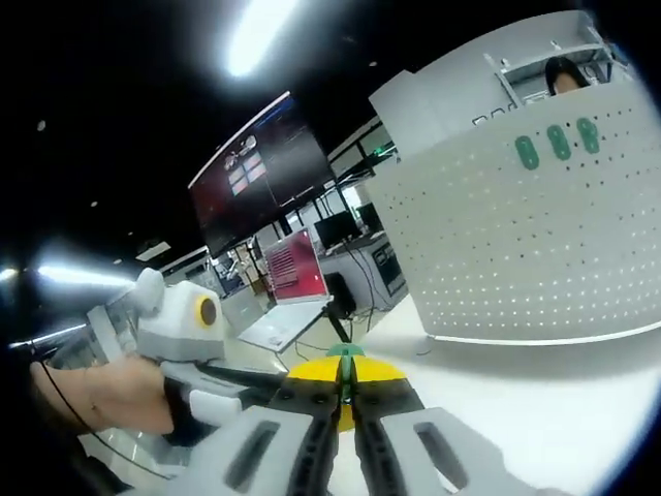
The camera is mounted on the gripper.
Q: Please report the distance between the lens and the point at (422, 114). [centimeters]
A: 222.4 centimeters
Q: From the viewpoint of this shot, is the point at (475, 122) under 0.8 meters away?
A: Nope
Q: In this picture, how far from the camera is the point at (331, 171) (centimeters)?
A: 56.2 centimeters
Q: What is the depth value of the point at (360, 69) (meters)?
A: 1.958 meters
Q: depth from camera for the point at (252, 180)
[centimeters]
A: 64.2 centimeters
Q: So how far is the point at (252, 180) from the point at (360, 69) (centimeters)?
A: 245.4 centimeters
